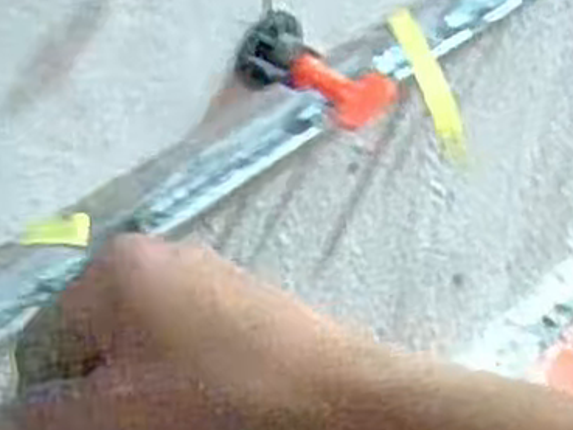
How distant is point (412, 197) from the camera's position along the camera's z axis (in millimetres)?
659

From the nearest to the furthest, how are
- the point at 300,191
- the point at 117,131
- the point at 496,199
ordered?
1. the point at 117,131
2. the point at 300,191
3. the point at 496,199

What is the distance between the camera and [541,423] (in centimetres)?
29.9

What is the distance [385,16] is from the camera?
1.664 ft

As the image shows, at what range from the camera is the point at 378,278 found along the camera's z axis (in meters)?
0.670

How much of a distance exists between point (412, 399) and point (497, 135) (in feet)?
1.362

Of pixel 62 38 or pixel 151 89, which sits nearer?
pixel 62 38

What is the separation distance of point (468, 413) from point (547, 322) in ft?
1.962

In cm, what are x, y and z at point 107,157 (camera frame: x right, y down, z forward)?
(-6.5, -2.1, 41.9)

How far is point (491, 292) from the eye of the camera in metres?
0.814

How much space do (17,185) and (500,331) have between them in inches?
20.91

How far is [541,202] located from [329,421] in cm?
52.7

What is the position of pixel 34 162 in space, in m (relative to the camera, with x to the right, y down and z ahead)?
(-0.086, -0.018, 0.394)

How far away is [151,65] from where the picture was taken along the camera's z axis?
414mm

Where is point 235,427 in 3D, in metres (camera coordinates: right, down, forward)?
(-0.015, 0.061, 0.329)

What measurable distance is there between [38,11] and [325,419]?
0.157m

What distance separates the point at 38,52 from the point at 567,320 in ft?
2.002

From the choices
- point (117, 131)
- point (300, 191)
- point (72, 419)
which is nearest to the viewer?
point (72, 419)

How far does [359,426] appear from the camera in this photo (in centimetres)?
31.6

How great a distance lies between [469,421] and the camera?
30.7 cm

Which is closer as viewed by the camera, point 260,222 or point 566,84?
point 260,222

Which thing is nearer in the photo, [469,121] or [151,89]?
[151,89]

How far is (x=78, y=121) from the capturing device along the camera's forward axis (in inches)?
15.74
